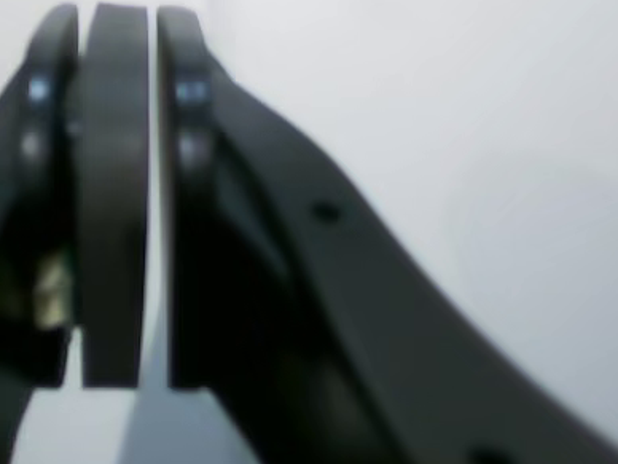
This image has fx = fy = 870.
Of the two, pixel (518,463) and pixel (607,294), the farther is pixel (607,294).
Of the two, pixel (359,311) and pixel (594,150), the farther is pixel (594,150).
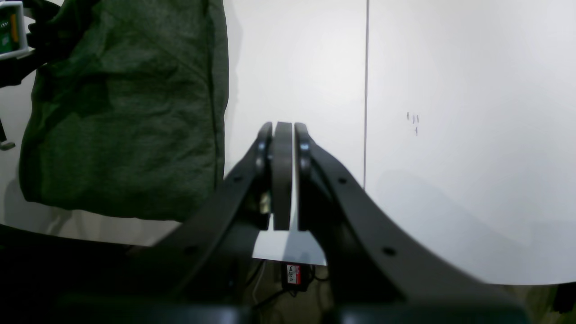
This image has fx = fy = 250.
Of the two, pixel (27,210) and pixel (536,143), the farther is pixel (27,210).
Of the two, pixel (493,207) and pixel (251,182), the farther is pixel (493,207).
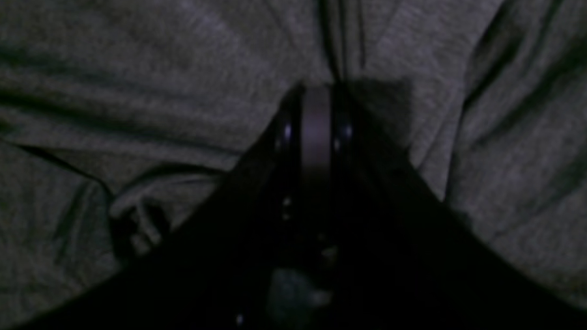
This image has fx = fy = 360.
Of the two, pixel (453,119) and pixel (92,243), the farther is pixel (92,243).
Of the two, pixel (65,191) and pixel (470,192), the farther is pixel (65,191).
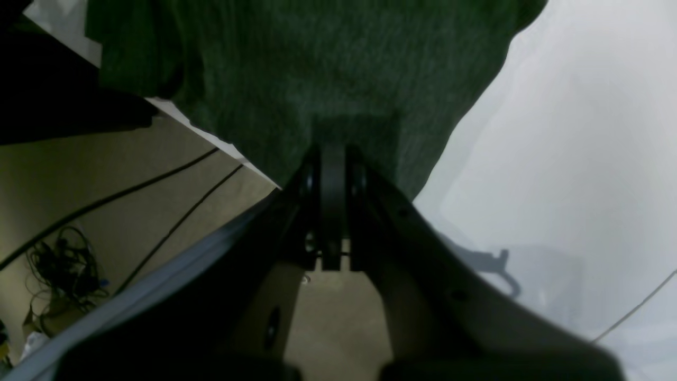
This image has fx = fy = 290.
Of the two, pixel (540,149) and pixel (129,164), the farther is pixel (129,164).
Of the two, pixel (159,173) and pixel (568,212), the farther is pixel (159,173).
